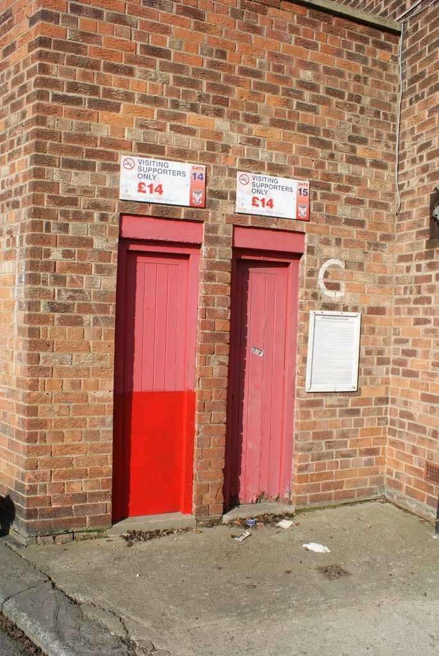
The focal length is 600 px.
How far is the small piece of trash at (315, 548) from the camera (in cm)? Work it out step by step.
Endpoints: (302, 544), (330, 551)
Physical size ≈ 24.5 cm
Size in pixels = √((330 - 302)² + (551 - 544)²) = 29 px
Distance = focal length · physical size / size in pixels = 600 · 24.5 / 29 = 506.9 cm
